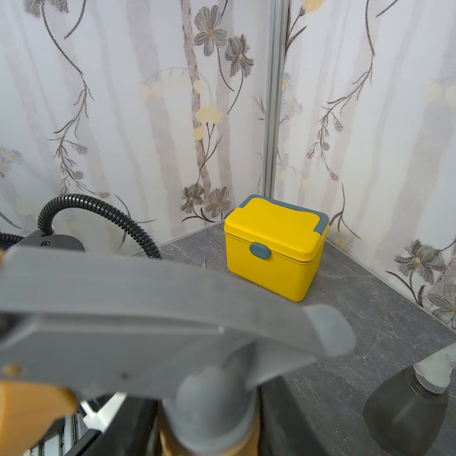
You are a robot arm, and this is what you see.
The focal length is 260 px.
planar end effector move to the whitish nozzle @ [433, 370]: 10.7 inches right / 8.1 inches down
